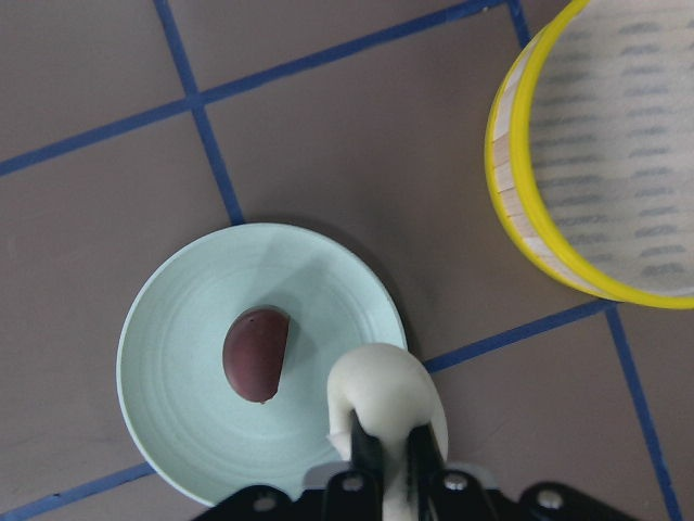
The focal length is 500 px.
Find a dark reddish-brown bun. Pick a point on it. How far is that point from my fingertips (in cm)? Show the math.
Where the fingertips would meet: at (388, 442), depth ≈ 16.0 cm
Dark reddish-brown bun: at (257, 352), depth ≈ 32.6 cm
Forward = object depth - fingertip depth = 32.6 - 16.0 = 16.6 cm
Right of the fingertips ≈ -7.3 cm
Down from the fingertips ≈ 0.2 cm
Total distance = √(forward² + right² + down²) = √(16.6² + (-7.3)² + 0.2²) = 18.1 cm
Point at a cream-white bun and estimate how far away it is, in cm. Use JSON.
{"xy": [382, 396], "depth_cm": 15.2}
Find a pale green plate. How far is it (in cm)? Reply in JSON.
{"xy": [175, 413], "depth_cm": 35.9}
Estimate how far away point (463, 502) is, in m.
0.108
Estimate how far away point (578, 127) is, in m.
0.339
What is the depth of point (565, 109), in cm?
33.7
